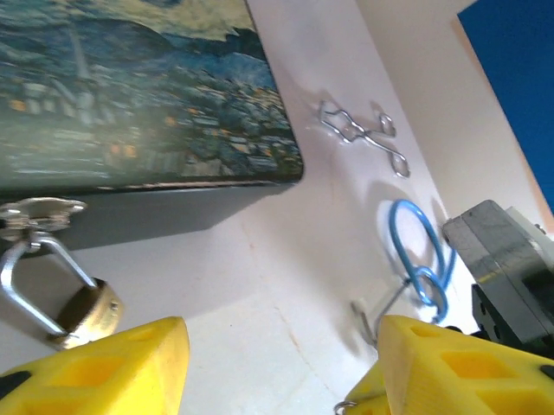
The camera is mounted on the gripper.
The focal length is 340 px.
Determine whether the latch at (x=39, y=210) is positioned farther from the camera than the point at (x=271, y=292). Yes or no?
No.
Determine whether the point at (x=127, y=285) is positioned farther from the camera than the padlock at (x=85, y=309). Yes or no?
Yes.
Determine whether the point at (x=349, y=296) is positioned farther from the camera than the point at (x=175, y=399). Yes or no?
Yes.
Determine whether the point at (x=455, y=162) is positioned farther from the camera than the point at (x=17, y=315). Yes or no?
Yes.
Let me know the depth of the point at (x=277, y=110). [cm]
18.2 cm.
